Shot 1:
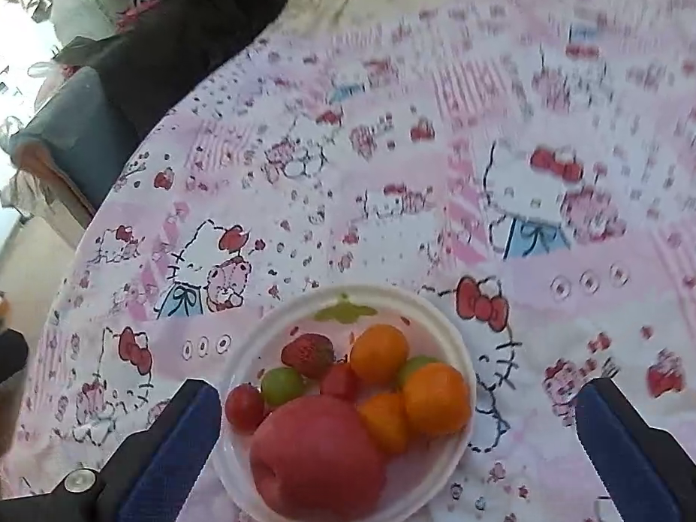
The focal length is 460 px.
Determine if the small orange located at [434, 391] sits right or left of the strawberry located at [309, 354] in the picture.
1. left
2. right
2
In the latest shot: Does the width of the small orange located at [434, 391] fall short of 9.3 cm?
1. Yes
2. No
1
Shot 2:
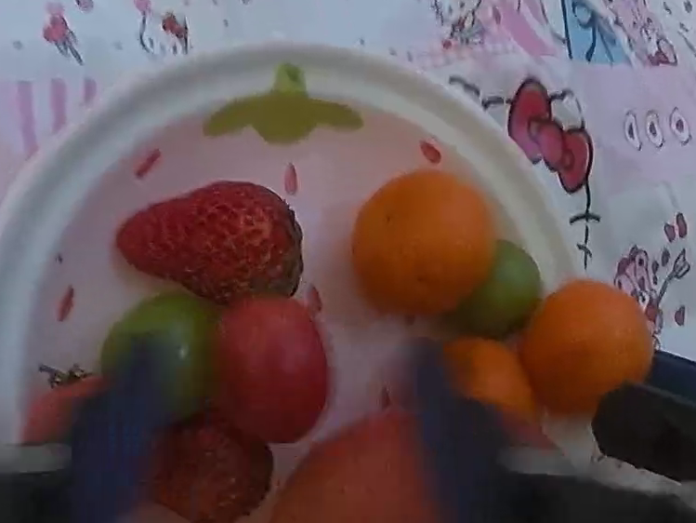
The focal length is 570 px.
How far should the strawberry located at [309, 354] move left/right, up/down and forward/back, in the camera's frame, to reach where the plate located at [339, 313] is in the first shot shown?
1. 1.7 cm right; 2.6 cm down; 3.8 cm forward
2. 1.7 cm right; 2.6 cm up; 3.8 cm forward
2
